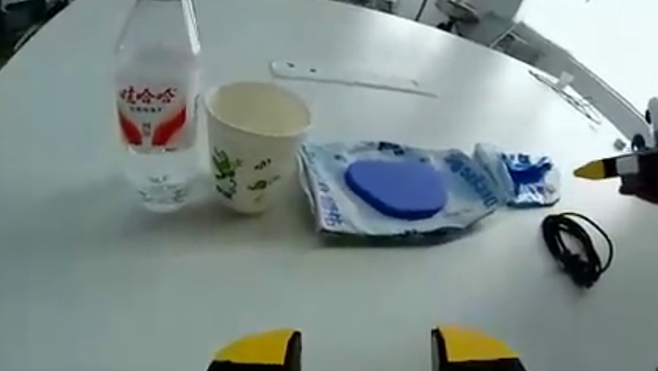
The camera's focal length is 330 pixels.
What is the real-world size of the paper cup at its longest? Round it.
I'd say 9 cm.
